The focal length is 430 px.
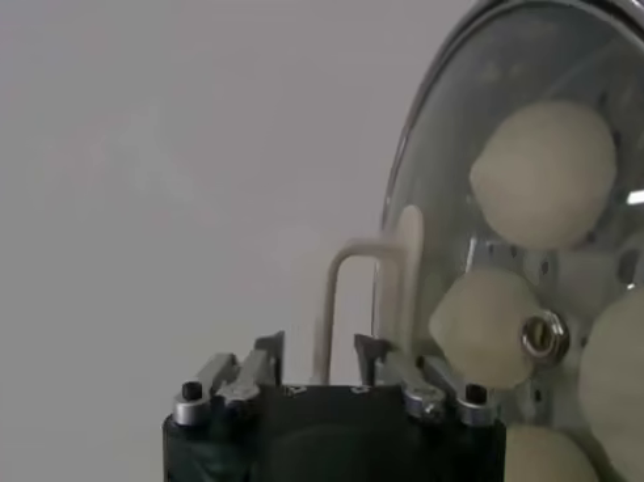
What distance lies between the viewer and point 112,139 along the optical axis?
1.611 ft

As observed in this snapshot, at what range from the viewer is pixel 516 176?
0.213m

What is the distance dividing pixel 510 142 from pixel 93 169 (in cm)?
44.3

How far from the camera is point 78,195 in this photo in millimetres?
477

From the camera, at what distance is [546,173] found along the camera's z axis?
206mm

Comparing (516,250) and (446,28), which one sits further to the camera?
(446,28)

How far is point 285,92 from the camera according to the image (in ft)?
1.736

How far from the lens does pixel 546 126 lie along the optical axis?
210mm

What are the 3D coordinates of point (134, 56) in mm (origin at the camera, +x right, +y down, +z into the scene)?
(-226, -221, 508)

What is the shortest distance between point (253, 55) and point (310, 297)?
0.303 metres

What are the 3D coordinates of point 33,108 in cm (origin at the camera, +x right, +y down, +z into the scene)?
(-33.4, -15.4, 48.1)

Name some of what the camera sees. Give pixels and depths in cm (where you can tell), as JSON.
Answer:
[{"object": "glass lid", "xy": [442, 184]}, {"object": "buns", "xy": [543, 174], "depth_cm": 20.6}]

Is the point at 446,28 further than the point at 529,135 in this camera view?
Yes

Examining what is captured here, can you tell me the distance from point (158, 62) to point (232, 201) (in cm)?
19.2

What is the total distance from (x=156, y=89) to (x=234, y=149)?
118 mm

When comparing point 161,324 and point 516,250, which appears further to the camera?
point 161,324

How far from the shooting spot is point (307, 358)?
0.497 metres

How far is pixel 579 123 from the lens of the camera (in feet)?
0.681
